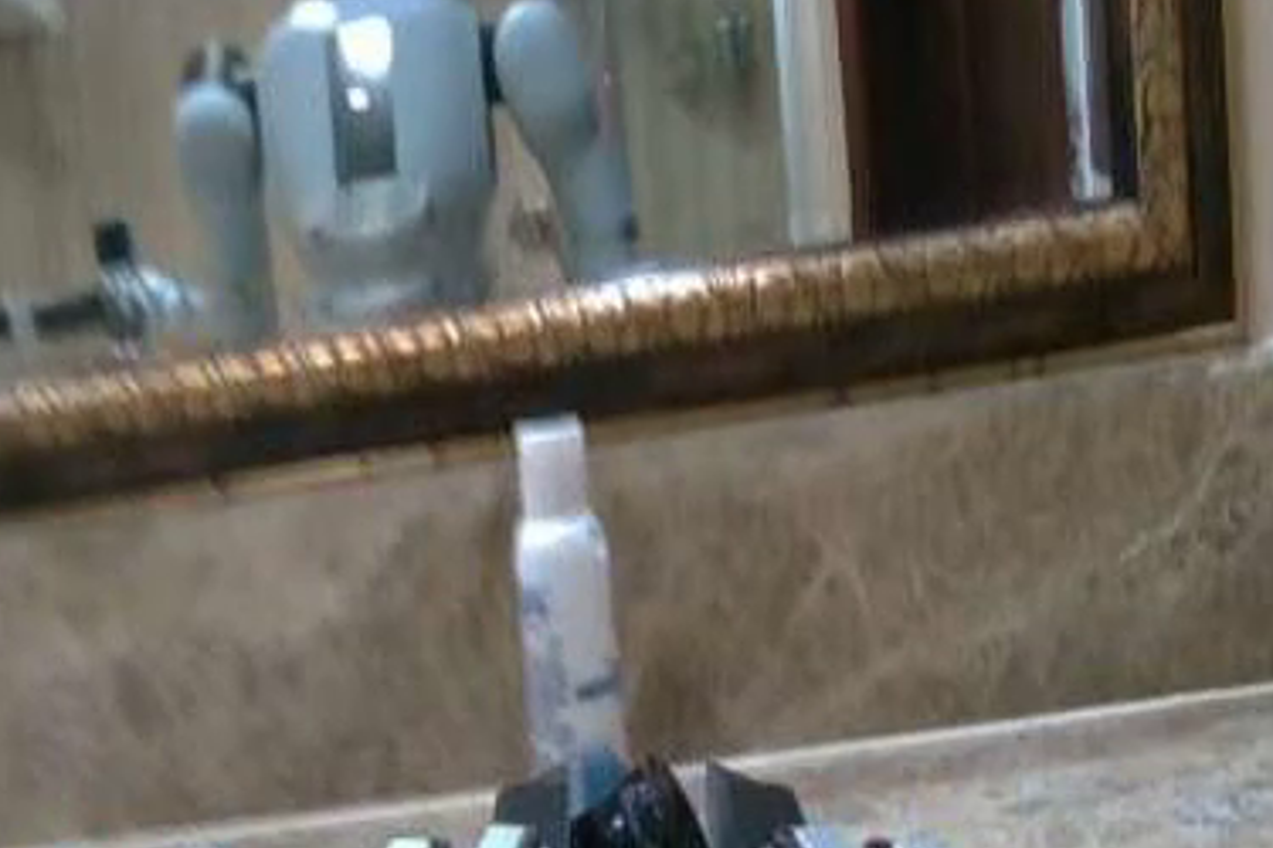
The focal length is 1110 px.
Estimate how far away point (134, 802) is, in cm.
55.0
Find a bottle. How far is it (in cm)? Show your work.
Pixel: (565, 578)
Opposite edges: (526, 620), (610, 613)
Apparent span = √((610 − 526)² + (620 − 613)²) = 84 px
Actual span ≈ 3.4 cm
Depth = focal length × actual span / apparent span = 1110 × 3.4 / 84 = 44.9 cm
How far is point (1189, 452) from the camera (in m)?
0.505
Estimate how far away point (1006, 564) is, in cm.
51.2
